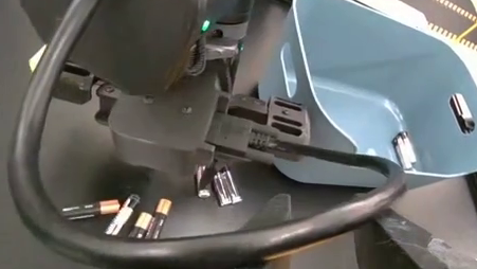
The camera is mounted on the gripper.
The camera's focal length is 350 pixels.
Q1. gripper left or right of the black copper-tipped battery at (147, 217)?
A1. right

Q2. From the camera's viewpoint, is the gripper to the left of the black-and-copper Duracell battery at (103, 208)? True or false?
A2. False

